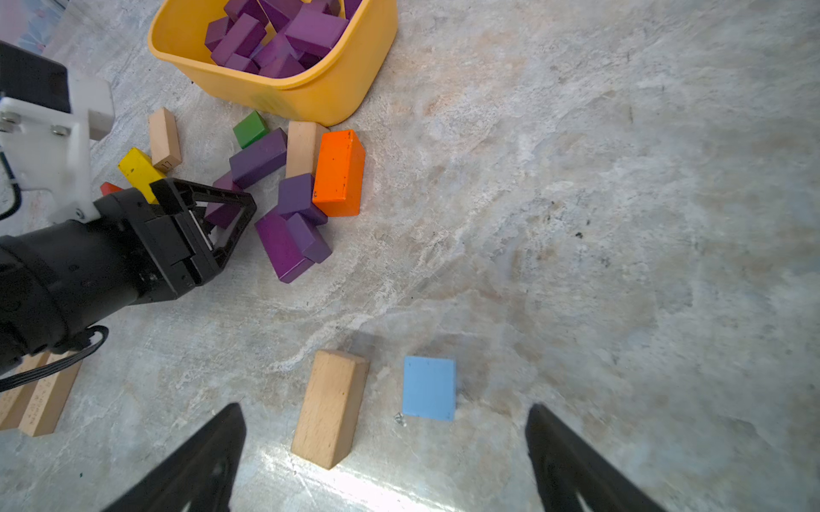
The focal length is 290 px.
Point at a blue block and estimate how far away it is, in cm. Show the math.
Pixel: (428, 400)
Endpoints: (403, 387), (455, 389)
Span in pixels = sqrt((455 - 403)^2 + (389 - 387)^2) = 52 px
Actual span ≈ 3.4 cm
Depth = focal length * actual span / span in pixels = 290 * 3.4 / 52 = 19.0 cm
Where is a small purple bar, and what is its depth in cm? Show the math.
Pixel: (311, 244)
Endpoints: (292, 216), (322, 261)
Span in pixels = sqrt((322 - 292)^2 + (261 - 216)^2) = 54 px
Actual span ≈ 4.5 cm
Depth = focal length * actual span / span in pixels = 290 * 4.5 / 54 = 24.2 cm
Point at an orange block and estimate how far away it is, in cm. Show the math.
Pixel: (340, 169)
Endpoints: (316, 170), (362, 175)
Span in pixels = sqrt((362 - 316)^2 + (175 - 170)^2) = 46 px
Actual span ≈ 4.0 cm
Depth = focal length * actual span / span in pixels = 290 * 4.0 / 46 = 25.2 cm
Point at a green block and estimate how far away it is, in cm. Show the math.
Pixel: (252, 129)
Endpoints: (236, 137), (264, 120)
Span in pixels = sqrt((264 - 236)^2 + (137 - 120)^2) = 33 px
Actual span ≈ 3.7 cm
Depth = focal length * actual span / span in pixels = 290 * 3.7 / 33 = 32.5 cm
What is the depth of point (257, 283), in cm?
27.9
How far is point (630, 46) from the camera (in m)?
0.243
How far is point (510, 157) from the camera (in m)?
0.245
